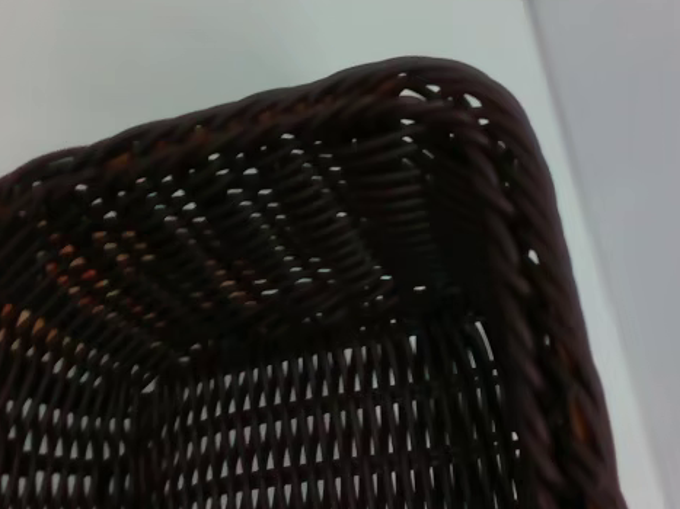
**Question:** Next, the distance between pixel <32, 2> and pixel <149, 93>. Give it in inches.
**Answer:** Straight line: 2.8 in.

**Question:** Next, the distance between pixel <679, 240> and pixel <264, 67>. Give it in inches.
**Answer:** Straight line: 10.4 in.

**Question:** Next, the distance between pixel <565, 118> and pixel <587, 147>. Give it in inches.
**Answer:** Straight line: 1.1 in.

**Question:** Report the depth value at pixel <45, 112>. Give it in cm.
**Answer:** Estimated at 43.7 cm.

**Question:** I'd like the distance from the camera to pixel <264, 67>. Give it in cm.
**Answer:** Around 50.4 cm.

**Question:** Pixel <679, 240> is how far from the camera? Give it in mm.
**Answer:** Roughly 525 mm.

